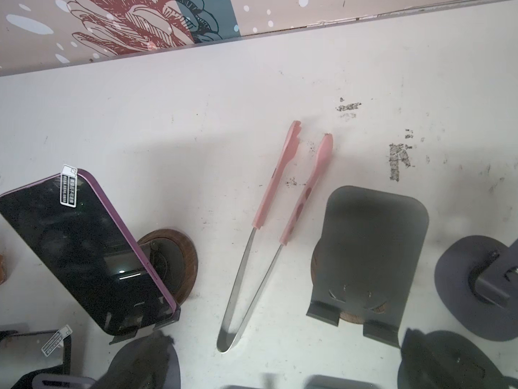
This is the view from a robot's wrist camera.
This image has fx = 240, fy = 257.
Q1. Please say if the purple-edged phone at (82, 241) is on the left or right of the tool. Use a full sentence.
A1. The side of the gripper that the purple-edged phone at (82, 241) is on is the left.

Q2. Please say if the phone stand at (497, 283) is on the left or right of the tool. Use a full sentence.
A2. The side of the gripper that the phone stand at (497, 283) is on is the right.

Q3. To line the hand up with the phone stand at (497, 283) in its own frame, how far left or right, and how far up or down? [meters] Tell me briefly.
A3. Move 0.152 m to the right and 0.037 m down.

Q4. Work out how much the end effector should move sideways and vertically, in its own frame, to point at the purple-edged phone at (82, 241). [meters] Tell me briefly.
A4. Shift 0.161 m to the left and 0.023 m down.

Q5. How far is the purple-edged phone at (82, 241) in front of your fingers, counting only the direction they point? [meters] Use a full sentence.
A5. Moving straight along its axis, the tool tip reaches the level of the purple-edged phone at (82, 241) after 0.099 m.

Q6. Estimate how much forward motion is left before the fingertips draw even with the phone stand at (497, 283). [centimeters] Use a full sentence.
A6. The along-axis distance from the fingertips to the phone stand at (497, 283) works out to 6.7 cm.

